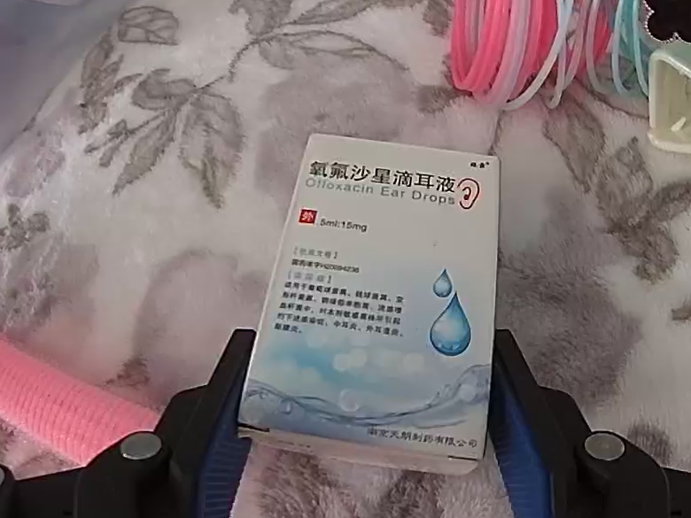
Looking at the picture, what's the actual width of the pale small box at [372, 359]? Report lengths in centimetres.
4.7
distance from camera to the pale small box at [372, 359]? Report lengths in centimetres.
10.3
